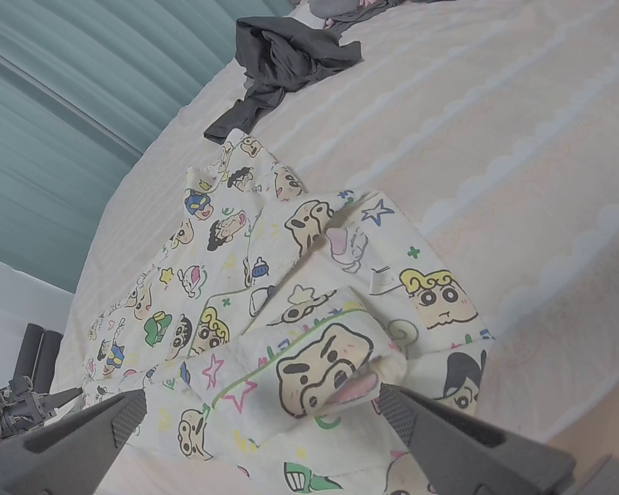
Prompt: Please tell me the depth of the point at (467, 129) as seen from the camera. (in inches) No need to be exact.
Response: 7 inches.

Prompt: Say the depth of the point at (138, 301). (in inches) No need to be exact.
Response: 13 inches.

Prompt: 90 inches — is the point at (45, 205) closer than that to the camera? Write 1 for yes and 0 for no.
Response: 1

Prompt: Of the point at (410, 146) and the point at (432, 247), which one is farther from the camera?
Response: The point at (410, 146).

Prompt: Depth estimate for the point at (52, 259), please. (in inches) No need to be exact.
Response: 57 inches.

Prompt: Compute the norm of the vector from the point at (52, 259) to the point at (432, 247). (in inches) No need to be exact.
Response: 104 inches.

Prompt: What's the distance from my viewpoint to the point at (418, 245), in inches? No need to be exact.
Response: 6 inches.

